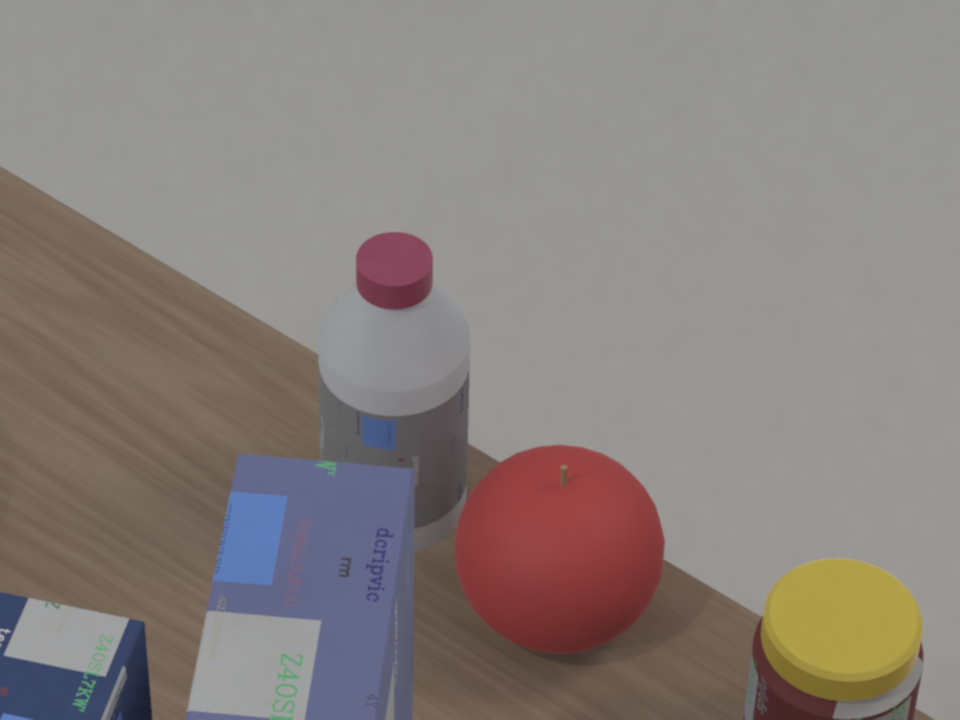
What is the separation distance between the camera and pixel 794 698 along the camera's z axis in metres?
1.19

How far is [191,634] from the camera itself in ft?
4.48

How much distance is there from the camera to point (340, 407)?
4.408ft

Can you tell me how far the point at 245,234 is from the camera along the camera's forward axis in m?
2.68

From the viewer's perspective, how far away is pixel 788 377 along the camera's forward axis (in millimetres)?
2588

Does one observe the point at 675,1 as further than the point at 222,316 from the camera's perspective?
Yes

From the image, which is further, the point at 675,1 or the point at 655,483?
the point at 675,1

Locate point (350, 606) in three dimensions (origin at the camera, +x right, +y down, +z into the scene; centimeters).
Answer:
(-3.9, 7.5, 102.7)

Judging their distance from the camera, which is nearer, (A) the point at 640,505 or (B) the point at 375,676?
(B) the point at 375,676

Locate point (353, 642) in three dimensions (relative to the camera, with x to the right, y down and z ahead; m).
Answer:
(-0.038, 0.085, 1.018)

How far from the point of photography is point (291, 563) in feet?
3.41

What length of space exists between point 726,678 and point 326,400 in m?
0.20

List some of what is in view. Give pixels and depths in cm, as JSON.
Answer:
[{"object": "jar", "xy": [836, 646], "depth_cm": 118.5}]

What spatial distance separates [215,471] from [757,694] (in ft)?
1.02

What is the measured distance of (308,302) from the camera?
2.63 metres

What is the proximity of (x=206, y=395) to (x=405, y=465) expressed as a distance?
135 mm

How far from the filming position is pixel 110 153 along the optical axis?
2746 mm

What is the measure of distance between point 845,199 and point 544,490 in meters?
1.44
